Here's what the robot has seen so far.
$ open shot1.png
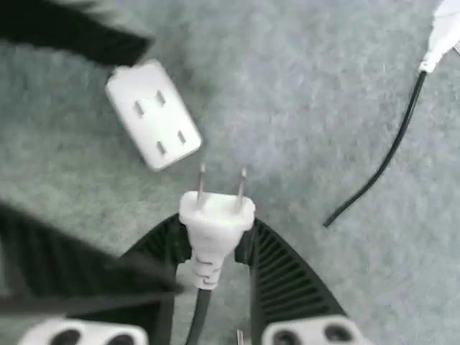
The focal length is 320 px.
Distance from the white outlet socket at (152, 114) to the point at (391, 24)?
17.5 cm.
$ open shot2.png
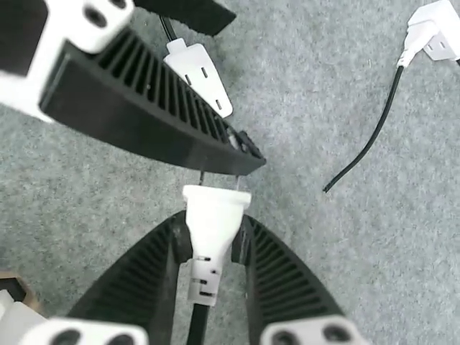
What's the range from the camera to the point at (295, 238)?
27.6 cm.
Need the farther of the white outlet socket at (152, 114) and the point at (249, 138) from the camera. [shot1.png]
The point at (249, 138).
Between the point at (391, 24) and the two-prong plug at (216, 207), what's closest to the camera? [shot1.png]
The two-prong plug at (216, 207).
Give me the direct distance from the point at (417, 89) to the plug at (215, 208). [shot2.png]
28.1 cm.
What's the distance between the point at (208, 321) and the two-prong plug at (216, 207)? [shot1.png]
14.0 cm.
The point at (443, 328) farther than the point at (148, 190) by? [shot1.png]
11.3 cm.
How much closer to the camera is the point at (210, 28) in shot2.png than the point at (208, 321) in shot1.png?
7.4 cm.
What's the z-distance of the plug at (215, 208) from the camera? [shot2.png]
11.0 cm.
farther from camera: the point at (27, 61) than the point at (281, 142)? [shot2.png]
No.
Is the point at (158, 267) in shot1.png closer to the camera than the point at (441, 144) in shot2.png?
Yes.
